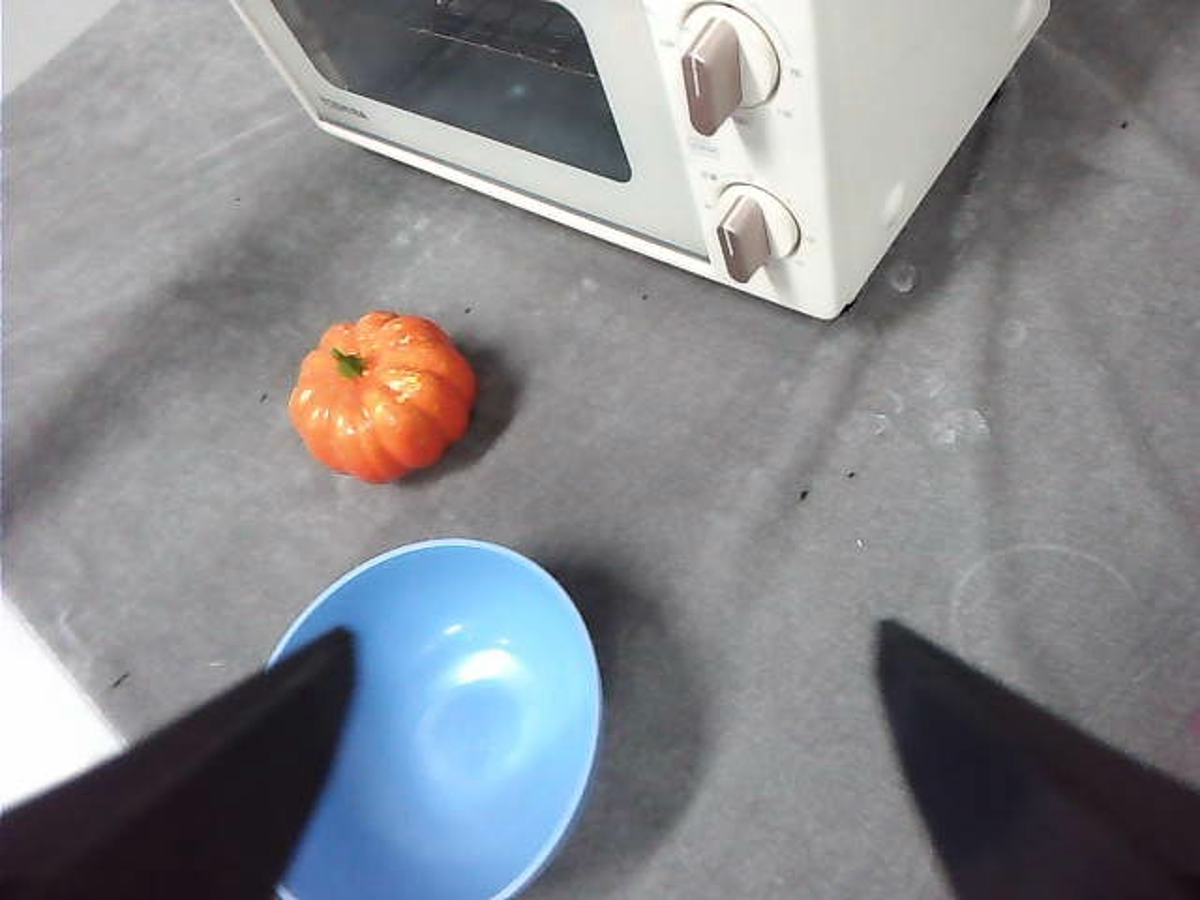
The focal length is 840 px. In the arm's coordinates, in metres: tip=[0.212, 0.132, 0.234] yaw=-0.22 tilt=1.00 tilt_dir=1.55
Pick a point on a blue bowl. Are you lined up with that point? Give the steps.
Blue bowl: pixel (452, 797)
Going straight down, the gripper lands at: (793, 872)
Offset right in the picture ≈ -0.126 m
Offset up in the picture ≈ 0.029 m
Picture right, in the arm's axes = (cos(yaw), sin(yaw)) = (cos(-0.22), sin(-0.22)) = (0.976, -0.218)
Picture up, in the arm's axes = (-sin(yaw), cos(yaw)) = (0.218, 0.976)
Move = offset right × picture right + offset up × picture up = -0.126 × (0.976, -0.218) + 0.029 × (0.218, 0.976) = (-0.117, 0.056) m
Target = tip + move = (0.212, 0.132) + (-0.117, 0.056) = (0.095, 0.188) m
Length of the move = √((-0.117)² + 0.056²) = 0.130 m
Lined up (within 0.02 m)? 0.130 ≥ 0.02, so no
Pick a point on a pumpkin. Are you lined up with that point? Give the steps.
Pumpkin: pixel (381, 402)
Going straight down, the gripper lands at: (793, 872)
Offset right in the picture ≈ -0.153 m
Offset up in the picture ≈ 0.184 m
Picture right, in the arm's axes = (cos(yaw), sin(yaw)) = (cos(-0.22), sin(-0.22)) = (0.976, -0.218)
Picture up, in the arm's axes = (-sin(yaw), cos(yaw)) = (0.218, 0.976)
Move = offset right × picture right + offset up × picture up = -0.153 × (0.976, -0.218) + 0.184 × (0.218, 0.976) = (-0.109, 0.213) m
Target = tip + move = (0.212, 0.132) + (-0.109, 0.213) = (0.103, 0.345) m
Length of the move = √((-0.109)² + 0.213²) = 0.239 m
Lined up (within 0.02 m)? 0.239 ≥ 0.02, so no
